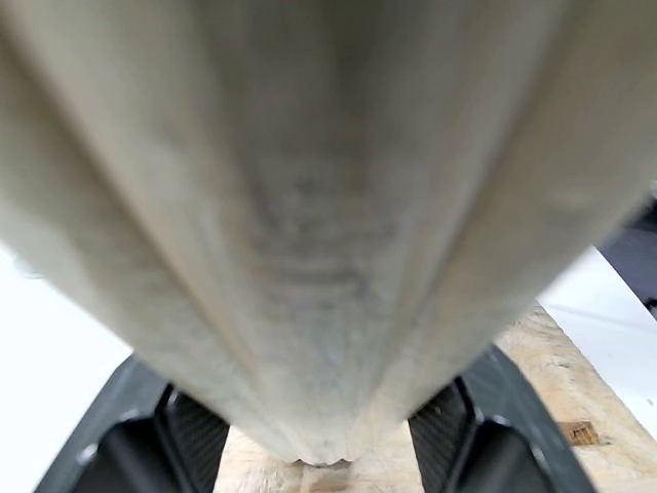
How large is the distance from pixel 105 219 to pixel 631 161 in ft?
0.209

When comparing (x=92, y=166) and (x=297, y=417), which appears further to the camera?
(x=297, y=417)

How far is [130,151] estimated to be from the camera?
0.035 m

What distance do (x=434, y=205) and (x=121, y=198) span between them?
39mm

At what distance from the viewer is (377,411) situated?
0.067 m

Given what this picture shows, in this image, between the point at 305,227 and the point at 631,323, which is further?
the point at 631,323

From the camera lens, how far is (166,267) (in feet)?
0.143

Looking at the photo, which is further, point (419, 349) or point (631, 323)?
point (631, 323)

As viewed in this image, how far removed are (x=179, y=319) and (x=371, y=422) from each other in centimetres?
4.8

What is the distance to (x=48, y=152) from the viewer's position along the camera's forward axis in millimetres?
35

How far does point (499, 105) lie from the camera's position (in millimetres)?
34

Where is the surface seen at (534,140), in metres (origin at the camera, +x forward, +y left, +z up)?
(0.035, -0.023, 0.014)

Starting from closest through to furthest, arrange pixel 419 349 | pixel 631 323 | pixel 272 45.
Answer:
pixel 272 45 < pixel 419 349 < pixel 631 323

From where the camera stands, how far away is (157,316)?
0.159 ft

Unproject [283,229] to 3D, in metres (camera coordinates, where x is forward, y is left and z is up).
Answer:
(0.039, 0.006, 0.004)

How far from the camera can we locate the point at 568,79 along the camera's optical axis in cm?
3.2

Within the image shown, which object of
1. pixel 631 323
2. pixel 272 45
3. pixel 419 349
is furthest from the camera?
pixel 631 323

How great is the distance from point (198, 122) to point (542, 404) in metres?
0.070

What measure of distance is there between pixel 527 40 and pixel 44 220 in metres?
0.057

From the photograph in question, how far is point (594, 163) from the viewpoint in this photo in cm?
3.6

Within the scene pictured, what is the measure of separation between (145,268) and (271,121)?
0.089ft

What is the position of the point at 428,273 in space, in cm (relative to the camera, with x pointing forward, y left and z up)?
(4.4, -1.4, -0.1)

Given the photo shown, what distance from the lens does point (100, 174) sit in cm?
3.7
